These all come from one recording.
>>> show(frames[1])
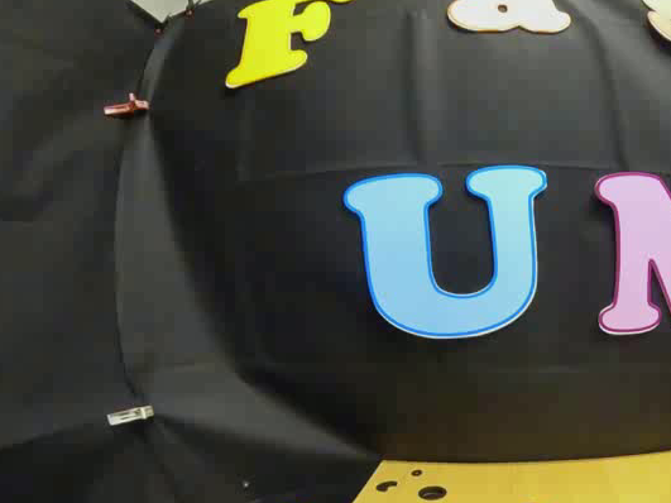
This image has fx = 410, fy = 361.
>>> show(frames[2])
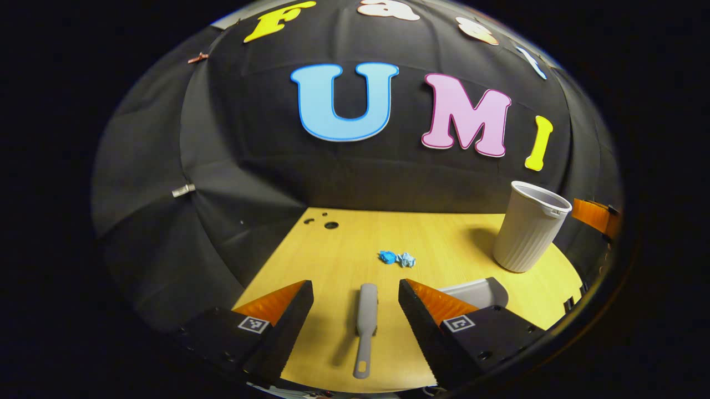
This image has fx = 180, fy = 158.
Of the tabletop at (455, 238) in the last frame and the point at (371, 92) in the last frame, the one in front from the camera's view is the point at (371, 92) in the last frame.
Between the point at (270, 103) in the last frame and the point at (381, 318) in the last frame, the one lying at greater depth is the point at (270, 103) in the last frame.
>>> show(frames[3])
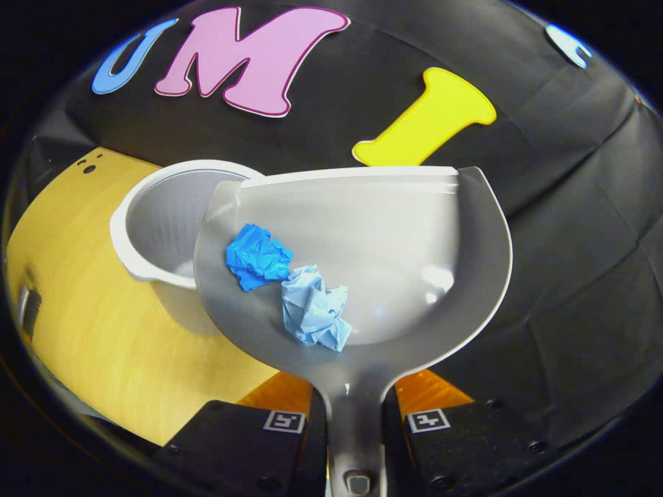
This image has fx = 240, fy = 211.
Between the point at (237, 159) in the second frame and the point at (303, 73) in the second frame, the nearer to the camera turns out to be the point at (303, 73) in the second frame.
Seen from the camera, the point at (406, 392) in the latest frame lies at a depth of 0.085m.
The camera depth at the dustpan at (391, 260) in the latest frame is 0.154m.
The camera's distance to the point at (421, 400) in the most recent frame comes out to 0.076m.
